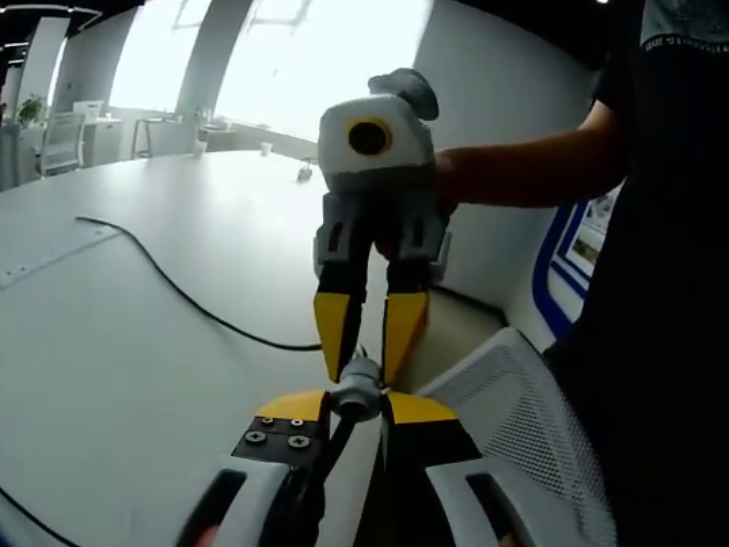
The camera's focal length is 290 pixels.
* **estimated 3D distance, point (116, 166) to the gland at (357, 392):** 49.1 in
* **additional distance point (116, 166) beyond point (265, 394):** 18.2 in
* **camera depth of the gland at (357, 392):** 4.3 in
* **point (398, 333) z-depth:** 5.5 in
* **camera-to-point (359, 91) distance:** 86.4 in
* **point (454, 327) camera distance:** 84.6 in
